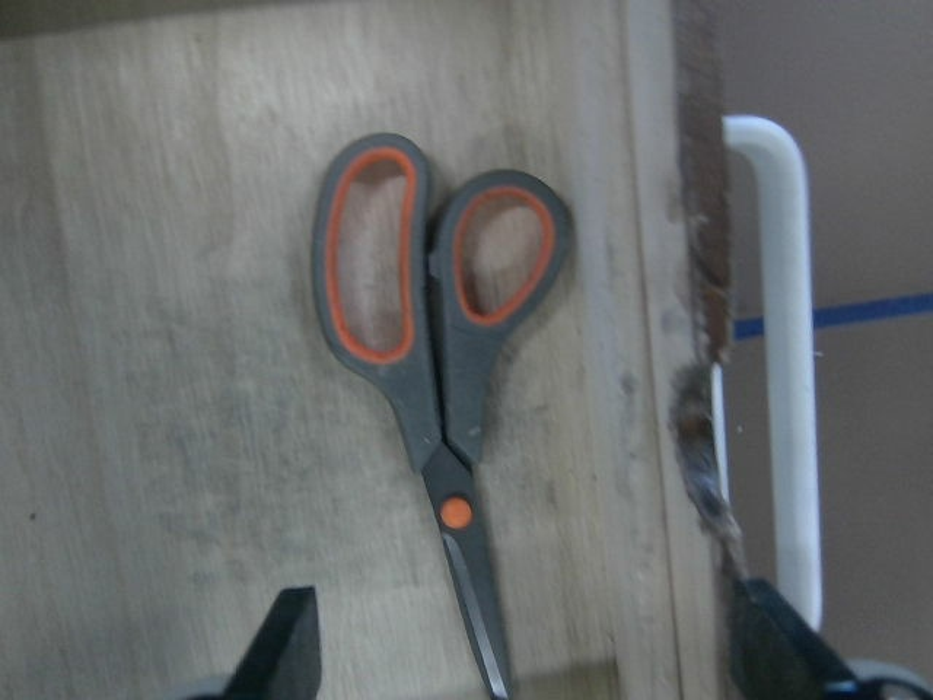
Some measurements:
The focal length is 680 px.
Question: Looking at the wrist camera feed, what's the up/down separation between the handle at pixel (400, 371) and the gripper's pointing line? [centimetres] Digits only. Count down as positive.
Answer: -4.7

Question: Quick check: fingertips to the handle at pixel (400, 371), along the approach axis, how far? [centimetres] Digits only.
Answer: 5.2

Question: Where does the handle at pixel (400, 371) sit laterally compared with the fingertips? [centimetres] Digits only. Positive means right.
Answer: -3.4

